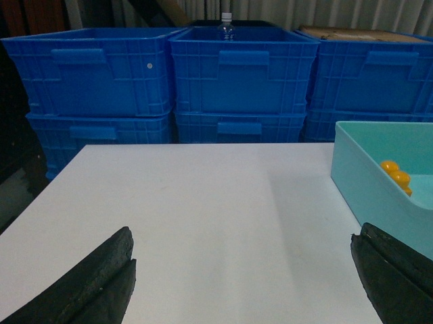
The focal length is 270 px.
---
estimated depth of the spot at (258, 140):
0.67m
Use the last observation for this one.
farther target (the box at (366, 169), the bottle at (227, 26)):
the bottle
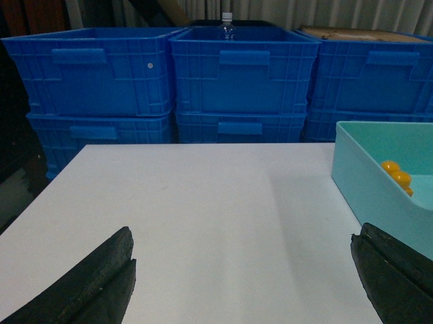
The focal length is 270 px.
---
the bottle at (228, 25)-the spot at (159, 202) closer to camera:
the spot at (159, 202)
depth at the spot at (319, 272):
0.32m
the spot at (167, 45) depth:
0.58m
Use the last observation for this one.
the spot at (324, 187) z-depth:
0.48m
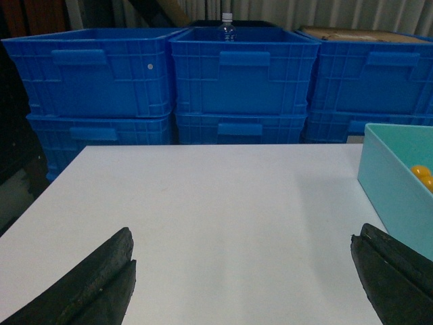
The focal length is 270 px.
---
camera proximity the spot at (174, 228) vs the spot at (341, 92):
the spot at (174, 228)
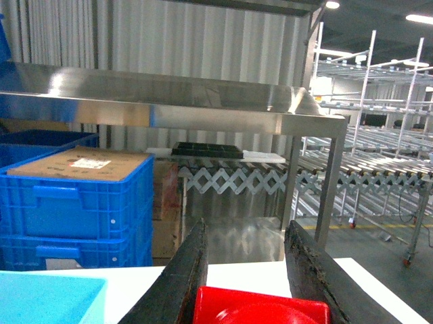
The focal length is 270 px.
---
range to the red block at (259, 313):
0.06m
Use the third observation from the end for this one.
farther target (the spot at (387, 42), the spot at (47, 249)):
the spot at (387, 42)
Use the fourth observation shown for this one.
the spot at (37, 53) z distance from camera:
1.77m
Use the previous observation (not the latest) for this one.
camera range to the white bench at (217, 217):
0.41m
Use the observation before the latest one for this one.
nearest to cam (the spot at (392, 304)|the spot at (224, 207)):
the spot at (392, 304)
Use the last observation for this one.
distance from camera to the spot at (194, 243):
0.08m
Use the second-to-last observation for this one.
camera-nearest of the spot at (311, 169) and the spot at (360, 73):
the spot at (311, 169)
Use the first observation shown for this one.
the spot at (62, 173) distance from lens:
0.51m
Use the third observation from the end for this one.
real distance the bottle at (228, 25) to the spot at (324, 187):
0.62m
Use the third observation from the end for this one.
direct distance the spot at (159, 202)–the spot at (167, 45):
0.34m
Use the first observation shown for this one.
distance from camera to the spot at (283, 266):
0.33m
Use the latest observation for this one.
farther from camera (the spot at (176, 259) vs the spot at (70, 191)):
the spot at (70, 191)
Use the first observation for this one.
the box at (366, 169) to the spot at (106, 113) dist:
0.52m
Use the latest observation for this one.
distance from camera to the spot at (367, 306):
0.06m
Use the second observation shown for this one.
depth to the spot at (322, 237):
0.37m
